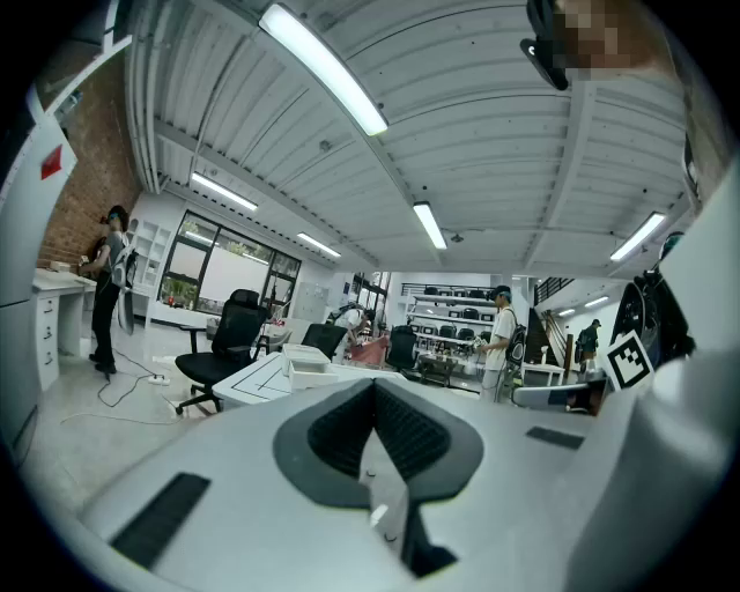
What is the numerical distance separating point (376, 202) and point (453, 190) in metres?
1.18

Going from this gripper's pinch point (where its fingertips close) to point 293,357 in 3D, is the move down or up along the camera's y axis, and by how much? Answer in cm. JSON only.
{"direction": "down", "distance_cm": 21.8}

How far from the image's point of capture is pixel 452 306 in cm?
360.9

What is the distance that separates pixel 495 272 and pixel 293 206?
14.389ft

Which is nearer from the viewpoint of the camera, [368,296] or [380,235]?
[380,235]

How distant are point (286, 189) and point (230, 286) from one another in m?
2.72

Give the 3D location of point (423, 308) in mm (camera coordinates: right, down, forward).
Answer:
(1252, 323, 3951)

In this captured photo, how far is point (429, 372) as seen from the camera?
3.11 m

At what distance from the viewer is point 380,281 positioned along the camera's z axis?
4991mm

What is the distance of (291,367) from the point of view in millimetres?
610

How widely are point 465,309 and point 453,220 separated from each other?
73.54 inches

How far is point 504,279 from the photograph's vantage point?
330.0cm

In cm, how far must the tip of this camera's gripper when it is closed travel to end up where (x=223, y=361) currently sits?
178.0

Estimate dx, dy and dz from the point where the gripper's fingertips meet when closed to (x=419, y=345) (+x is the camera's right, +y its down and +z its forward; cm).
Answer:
(108.4, 107.7, 360.6)

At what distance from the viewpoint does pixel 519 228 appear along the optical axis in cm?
213.1

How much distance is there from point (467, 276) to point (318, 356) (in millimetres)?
4560

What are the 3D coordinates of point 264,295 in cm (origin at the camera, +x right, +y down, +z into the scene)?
(-271.6, 3.0, 411.2)

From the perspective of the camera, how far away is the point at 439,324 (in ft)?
12.16

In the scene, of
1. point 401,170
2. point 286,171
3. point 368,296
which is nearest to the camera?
point 401,170

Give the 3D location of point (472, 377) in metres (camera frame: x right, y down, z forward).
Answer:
(2.391, 1.948, 3.522)

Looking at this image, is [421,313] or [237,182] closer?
[237,182]

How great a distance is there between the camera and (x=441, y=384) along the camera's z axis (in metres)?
2.83

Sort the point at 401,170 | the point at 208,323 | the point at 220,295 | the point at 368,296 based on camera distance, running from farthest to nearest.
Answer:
the point at 368,296, the point at 220,295, the point at 208,323, the point at 401,170

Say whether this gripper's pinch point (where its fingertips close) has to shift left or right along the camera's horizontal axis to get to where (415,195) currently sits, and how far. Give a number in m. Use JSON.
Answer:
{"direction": "right", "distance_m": 0.642}

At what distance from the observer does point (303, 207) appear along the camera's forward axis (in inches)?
117.95

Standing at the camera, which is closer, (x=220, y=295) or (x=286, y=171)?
(x=286, y=171)

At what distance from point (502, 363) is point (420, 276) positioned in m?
3.63
